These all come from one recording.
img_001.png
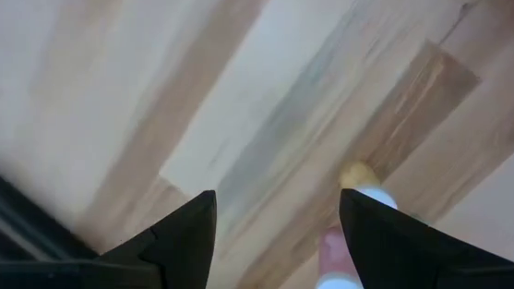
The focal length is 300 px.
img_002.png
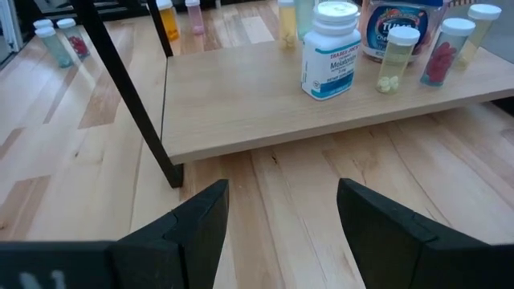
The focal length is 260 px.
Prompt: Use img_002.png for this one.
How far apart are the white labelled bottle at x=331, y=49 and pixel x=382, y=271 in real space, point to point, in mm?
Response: approx. 204 mm

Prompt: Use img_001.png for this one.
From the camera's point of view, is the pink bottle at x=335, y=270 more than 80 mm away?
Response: yep

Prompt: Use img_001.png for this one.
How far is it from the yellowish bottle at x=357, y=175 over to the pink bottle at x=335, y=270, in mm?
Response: approx. 61 mm

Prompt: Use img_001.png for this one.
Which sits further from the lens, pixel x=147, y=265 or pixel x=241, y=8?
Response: pixel x=241, y=8

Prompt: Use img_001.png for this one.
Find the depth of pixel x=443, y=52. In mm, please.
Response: approx. 177 mm

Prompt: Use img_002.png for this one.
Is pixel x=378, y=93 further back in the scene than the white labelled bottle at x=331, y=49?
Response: yep

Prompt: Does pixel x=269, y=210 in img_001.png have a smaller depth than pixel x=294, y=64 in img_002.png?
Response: yep

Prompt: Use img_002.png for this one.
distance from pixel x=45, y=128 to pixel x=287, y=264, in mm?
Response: approx. 359 mm

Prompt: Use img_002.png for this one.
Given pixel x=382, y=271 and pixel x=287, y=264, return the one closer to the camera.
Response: pixel x=382, y=271

